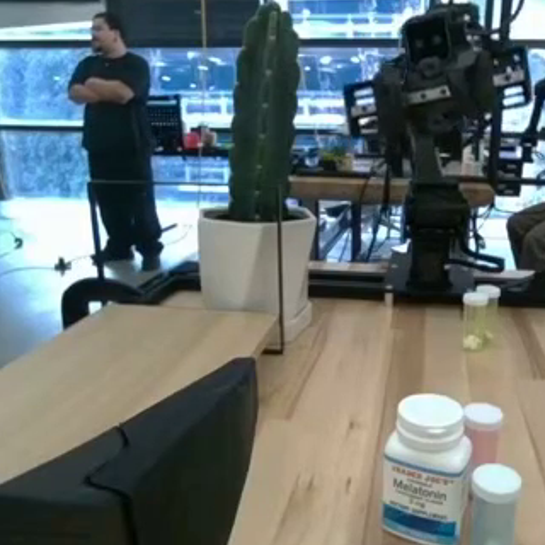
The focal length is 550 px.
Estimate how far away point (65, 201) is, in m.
4.631
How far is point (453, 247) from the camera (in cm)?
77.4
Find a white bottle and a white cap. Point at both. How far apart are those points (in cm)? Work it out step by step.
White bottle: pixel (428, 448), depth ≈ 31.3 cm
White cap: pixel (496, 481), depth ≈ 29.8 cm
Difference across the image ≈ 3.7 cm
Depth difference = 31.3 - 29.8 = 1.5 cm
Straight-line distance = √(difference across the image² + depth difference²) = √(3.7² + 1.5²) = 4.0 cm
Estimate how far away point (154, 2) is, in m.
4.344
